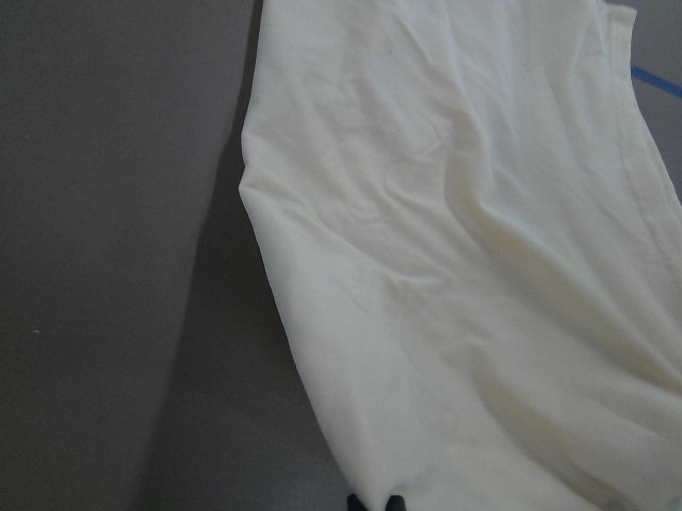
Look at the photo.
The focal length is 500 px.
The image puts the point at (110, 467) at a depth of 240 millimetres.
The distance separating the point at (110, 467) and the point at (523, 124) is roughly 327 millimetres.
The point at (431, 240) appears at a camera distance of 304 millimetres.
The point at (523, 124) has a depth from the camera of 346 millimetres.
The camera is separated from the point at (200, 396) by 258 millimetres.
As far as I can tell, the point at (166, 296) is 259 millimetres from the camera.
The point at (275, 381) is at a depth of 272 millimetres.
